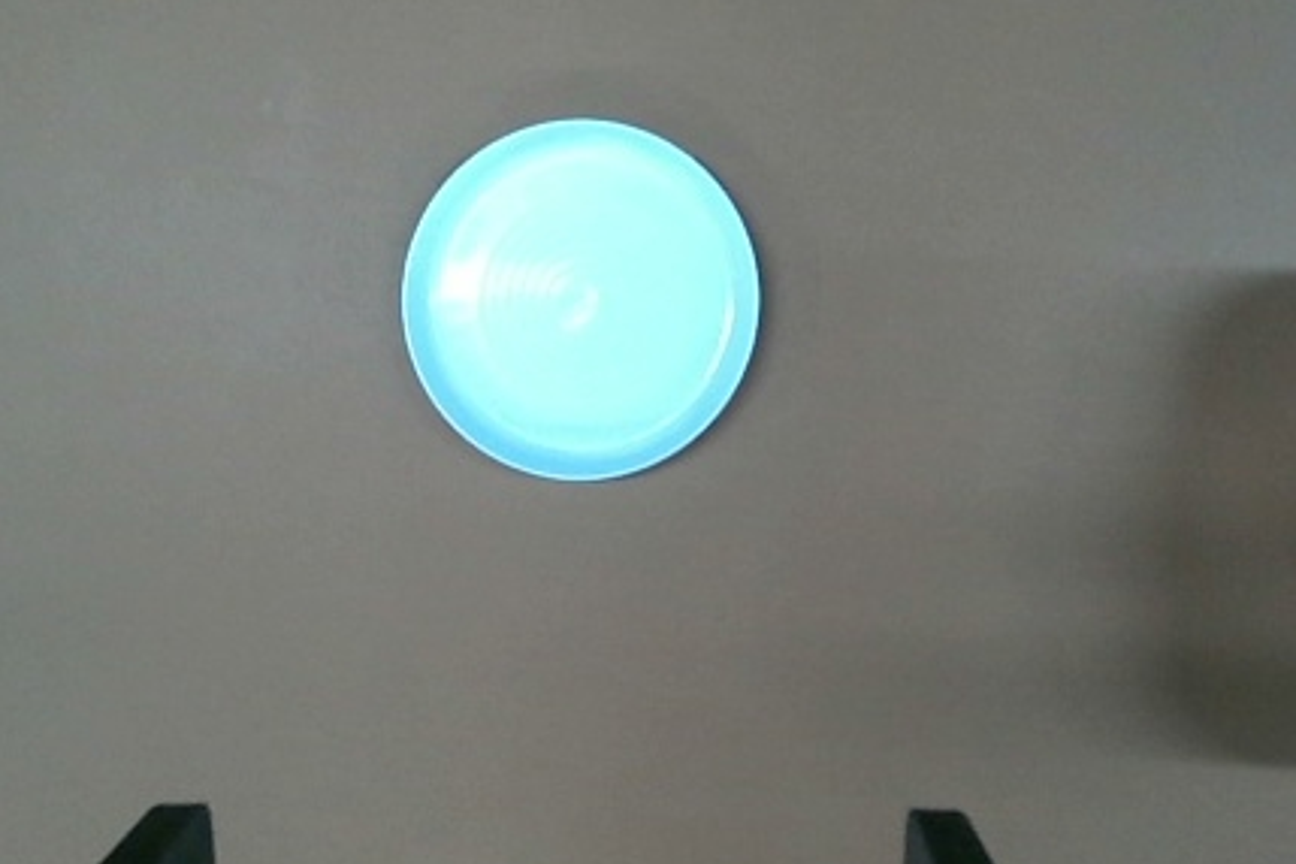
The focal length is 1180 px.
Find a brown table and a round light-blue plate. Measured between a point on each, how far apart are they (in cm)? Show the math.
Brown table: at (19, 451), depth ~ 64.6 cm
Round light-blue plate: at (581, 297), depth ~ 61.8 cm
Gap in the image plane ~ 32.4 cm
Depth gap = 64.6 - 61.8 = 2.8 cm
Distance = sqrt(gap in the image plane**2 + depth gap**2) = sqrt(32.4**2 + 2.8**2) = 32.5 cm
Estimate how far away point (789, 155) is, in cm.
61.0
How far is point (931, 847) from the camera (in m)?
0.140
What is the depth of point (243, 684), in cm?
64.5
